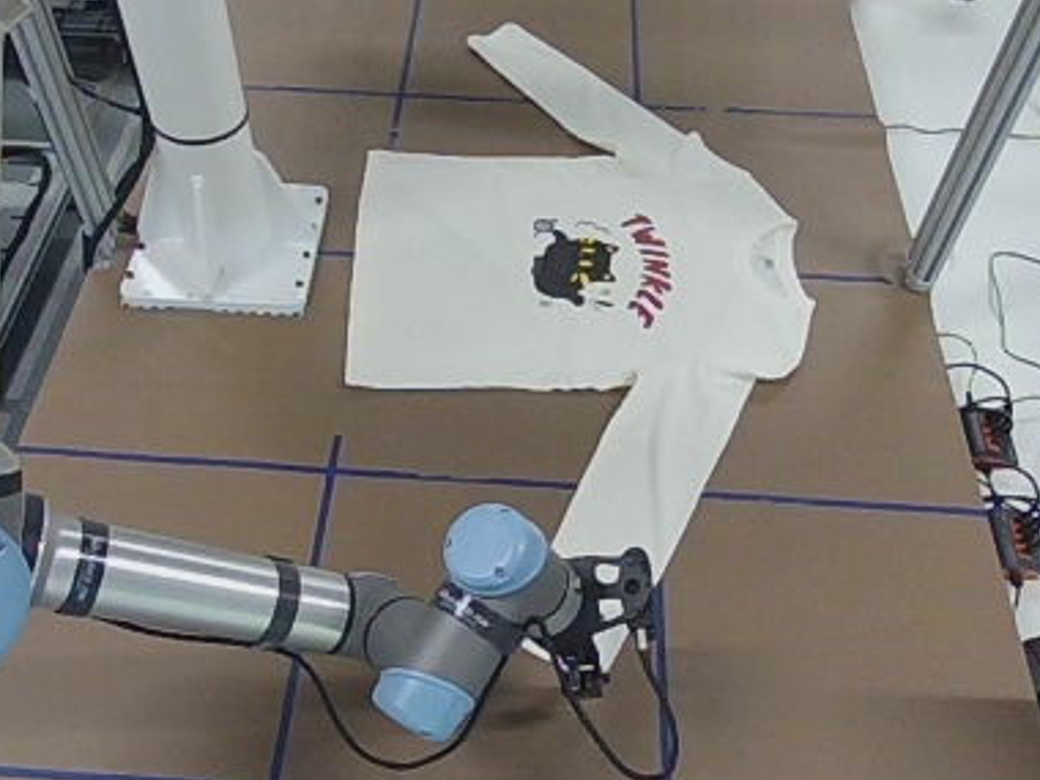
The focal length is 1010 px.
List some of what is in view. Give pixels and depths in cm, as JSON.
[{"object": "small orange circuit board", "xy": [986, 425], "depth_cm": 138.7}]
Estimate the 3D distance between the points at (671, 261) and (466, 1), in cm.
77.8
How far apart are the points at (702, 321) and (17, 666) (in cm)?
97.0
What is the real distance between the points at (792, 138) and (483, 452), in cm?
82.3
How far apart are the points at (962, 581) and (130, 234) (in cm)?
120.0
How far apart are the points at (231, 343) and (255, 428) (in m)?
0.158
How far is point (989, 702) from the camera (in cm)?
108.1
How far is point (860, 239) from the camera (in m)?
1.509
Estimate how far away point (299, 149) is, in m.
1.626
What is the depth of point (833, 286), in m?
1.450
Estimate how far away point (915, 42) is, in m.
2.000
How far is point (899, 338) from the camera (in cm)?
139.4
